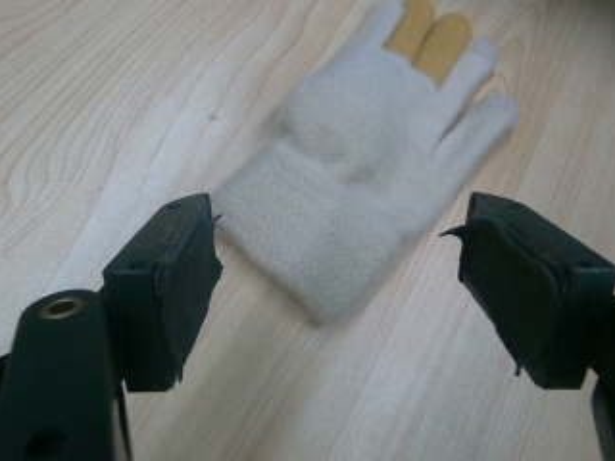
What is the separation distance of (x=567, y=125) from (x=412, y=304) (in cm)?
15.6

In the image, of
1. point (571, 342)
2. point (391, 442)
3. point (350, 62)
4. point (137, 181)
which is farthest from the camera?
point (350, 62)

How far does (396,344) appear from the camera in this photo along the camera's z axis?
17.7cm

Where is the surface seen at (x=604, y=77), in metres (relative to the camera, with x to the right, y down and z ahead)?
(0.194, -0.100, 0.267)

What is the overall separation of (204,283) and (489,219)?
6.5 cm

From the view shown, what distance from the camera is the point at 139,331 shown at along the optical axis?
7.4 centimetres

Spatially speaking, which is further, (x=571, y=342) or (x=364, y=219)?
(x=364, y=219)

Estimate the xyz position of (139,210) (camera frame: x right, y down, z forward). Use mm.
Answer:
(-72, -9, 179)

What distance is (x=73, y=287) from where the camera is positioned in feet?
0.54

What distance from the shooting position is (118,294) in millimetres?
72

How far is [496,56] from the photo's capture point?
25.4 centimetres

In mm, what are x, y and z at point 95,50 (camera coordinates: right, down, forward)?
(-106, -90, 206)

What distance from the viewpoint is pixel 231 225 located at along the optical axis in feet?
0.57

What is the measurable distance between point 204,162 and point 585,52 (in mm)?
261

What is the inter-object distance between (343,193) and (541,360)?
12.0 cm

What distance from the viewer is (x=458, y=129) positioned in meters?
0.23

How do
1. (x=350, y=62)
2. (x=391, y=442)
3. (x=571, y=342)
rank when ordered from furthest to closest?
(x=350, y=62)
(x=391, y=442)
(x=571, y=342)

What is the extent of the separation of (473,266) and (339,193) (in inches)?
3.70

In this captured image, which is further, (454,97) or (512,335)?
(454,97)

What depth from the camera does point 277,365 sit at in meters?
0.17

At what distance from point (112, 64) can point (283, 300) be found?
5.68 inches

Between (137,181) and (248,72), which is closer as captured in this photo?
(137,181)

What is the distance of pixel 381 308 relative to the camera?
18.2 centimetres
